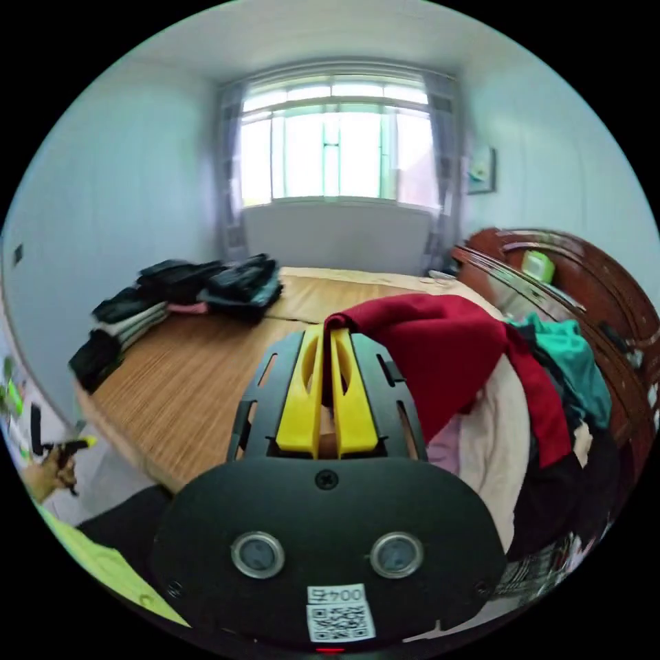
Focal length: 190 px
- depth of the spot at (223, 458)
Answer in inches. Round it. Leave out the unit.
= 12
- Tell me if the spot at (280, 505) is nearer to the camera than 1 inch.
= nope
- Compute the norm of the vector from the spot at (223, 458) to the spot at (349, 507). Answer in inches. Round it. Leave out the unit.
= 17
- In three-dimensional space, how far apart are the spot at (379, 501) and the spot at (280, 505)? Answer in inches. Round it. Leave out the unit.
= 1
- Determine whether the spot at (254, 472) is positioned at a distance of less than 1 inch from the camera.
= nope
